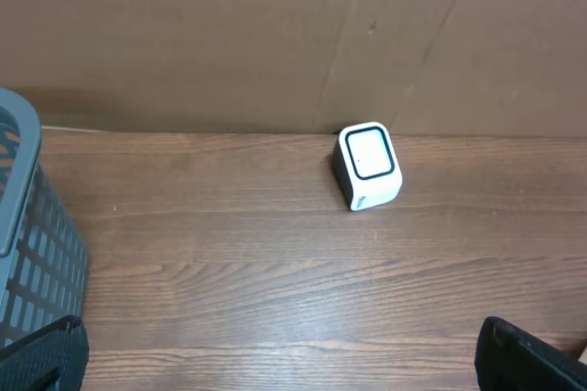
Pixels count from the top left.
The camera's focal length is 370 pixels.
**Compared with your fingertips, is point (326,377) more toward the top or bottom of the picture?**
bottom

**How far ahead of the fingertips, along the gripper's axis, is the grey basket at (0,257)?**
177 millimetres

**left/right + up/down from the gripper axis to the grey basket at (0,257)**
225 millimetres to the left and 95 millimetres down

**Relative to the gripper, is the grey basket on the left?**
yep

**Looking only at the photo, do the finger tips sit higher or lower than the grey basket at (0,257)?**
lower

